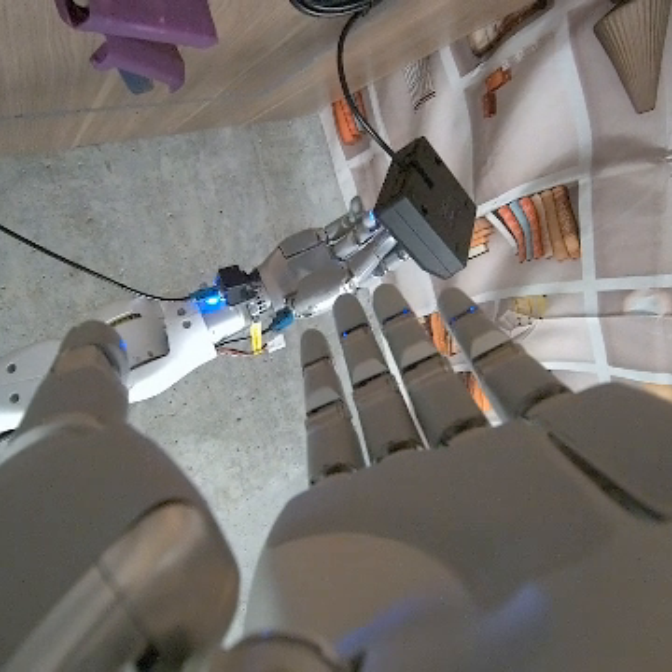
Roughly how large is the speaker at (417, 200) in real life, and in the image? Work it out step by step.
True size ≈ 10.8 cm
Edges: (390, 163), (464, 263)
Size in pixels = √((464 - 390)² + (263 - 163)²) = 124 px
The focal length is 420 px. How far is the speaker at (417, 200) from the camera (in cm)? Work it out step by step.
Distance = focal length × true size / size in pixels = 420 × 10.8 / 124 = 36.6 cm
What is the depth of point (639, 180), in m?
0.555
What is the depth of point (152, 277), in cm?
83.3
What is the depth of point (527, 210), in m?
0.703
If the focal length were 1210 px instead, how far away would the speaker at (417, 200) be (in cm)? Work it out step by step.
Distance = focal length × true size / size in pixels = 1210 × 10.8 / 124 = 105.4 cm
